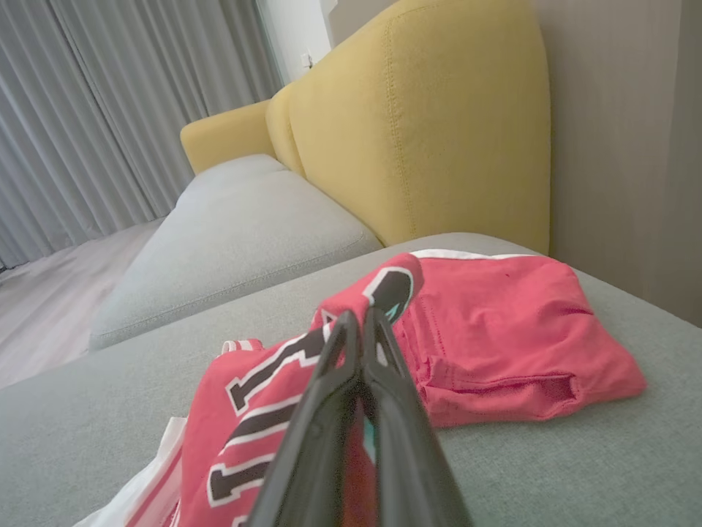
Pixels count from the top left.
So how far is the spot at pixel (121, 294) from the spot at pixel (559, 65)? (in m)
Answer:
0.88 m
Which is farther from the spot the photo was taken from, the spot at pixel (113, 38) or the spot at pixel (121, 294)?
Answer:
The spot at pixel (113, 38)
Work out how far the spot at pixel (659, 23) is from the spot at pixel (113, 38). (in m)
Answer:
3.72 m
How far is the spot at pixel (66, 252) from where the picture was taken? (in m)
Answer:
3.16 m
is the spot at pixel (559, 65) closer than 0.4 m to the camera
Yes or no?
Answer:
No
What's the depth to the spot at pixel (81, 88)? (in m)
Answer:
3.03 m
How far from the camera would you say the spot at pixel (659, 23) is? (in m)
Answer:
0.46 m
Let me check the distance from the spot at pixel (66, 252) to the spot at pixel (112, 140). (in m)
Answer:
1.05 m
